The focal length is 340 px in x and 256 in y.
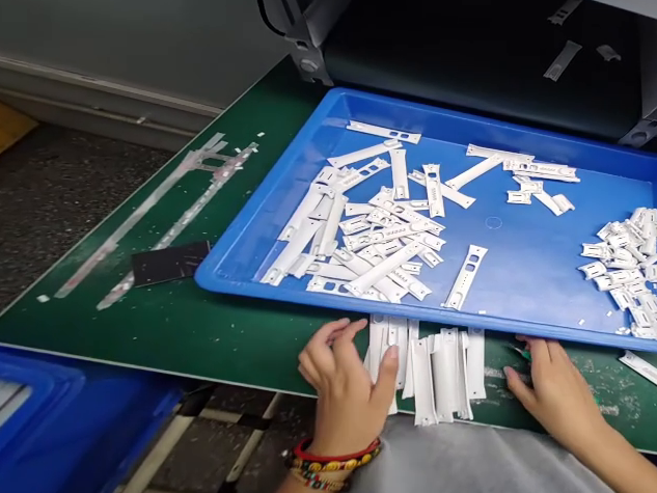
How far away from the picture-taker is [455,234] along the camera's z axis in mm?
445

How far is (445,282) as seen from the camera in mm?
431

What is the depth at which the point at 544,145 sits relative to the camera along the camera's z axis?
1.489 ft

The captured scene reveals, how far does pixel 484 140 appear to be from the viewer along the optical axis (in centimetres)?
47.5

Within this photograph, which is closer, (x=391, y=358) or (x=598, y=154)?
(x=391, y=358)

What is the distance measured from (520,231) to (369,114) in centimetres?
34.6

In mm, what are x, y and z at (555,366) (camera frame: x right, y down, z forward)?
(223, 174, 320)

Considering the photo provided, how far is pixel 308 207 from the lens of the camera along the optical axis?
507mm

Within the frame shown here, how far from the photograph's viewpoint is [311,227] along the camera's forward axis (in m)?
0.490

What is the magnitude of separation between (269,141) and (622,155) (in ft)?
1.874

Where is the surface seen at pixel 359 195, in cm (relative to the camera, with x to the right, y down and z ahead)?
(3.7, -9.1, 49.5)

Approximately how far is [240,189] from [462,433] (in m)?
0.467

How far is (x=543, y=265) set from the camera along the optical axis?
40.4cm

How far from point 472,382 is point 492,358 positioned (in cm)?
4.0

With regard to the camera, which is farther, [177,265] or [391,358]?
[177,265]

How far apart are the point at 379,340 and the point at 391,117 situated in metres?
0.430

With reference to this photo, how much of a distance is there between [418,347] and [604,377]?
23.8cm

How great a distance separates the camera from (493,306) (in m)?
0.402

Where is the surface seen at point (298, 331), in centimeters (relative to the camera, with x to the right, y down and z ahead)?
(-2.7, 12.6, 46.5)

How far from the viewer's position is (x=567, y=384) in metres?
0.303
